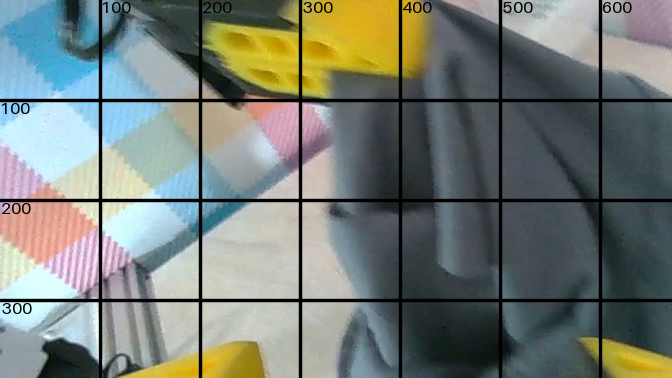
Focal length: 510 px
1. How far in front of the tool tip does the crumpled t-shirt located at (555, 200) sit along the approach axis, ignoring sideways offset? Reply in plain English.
About 6.1 centimeters.
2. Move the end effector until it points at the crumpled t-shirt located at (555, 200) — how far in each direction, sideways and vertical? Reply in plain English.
Translate 4.1 centimeters right and 0.1 centimeters up.
